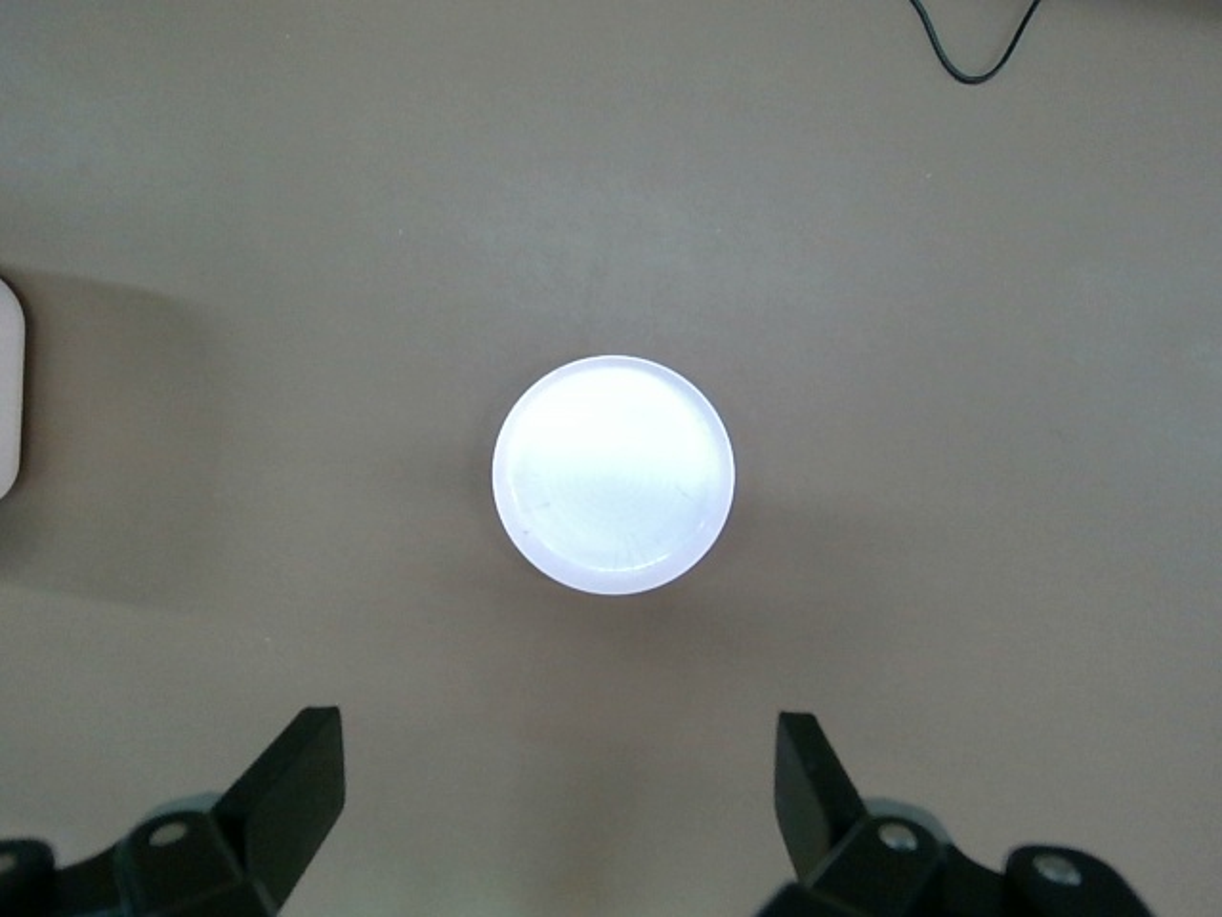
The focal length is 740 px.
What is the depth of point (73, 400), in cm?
59.2
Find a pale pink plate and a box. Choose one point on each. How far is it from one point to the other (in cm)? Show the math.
Pale pink plate: at (611, 476), depth ≈ 58.0 cm
Box: at (10, 383), depth ≈ 57.1 cm
Difference in the image plane ≈ 47.5 cm
Depth difference = 58.0 - 57.1 = 0.9 cm
Straight-line distance = √(difference in the image plane² + depth difference²) = √(47.5² + 0.9²) = 47.5 cm
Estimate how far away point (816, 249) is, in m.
0.56
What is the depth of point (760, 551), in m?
0.59
